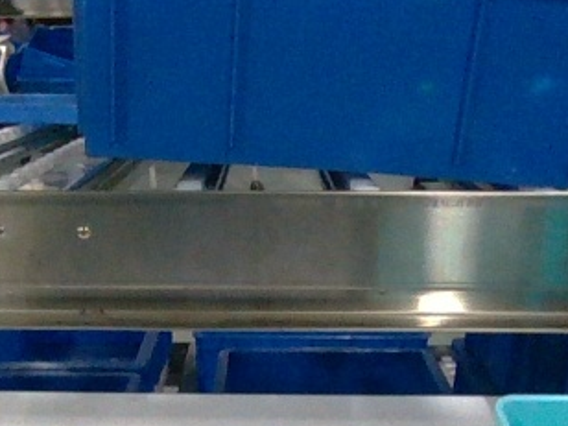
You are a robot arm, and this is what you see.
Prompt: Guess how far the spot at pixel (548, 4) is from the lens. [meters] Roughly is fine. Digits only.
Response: 0.61

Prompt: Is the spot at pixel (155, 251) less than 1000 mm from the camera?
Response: Yes.

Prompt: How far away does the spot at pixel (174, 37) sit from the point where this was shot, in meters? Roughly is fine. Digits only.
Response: 0.62

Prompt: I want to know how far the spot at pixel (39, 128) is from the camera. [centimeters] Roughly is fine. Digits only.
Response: 113

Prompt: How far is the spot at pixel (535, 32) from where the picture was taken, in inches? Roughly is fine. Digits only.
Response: 24

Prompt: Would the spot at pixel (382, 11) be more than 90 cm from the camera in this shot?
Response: No.

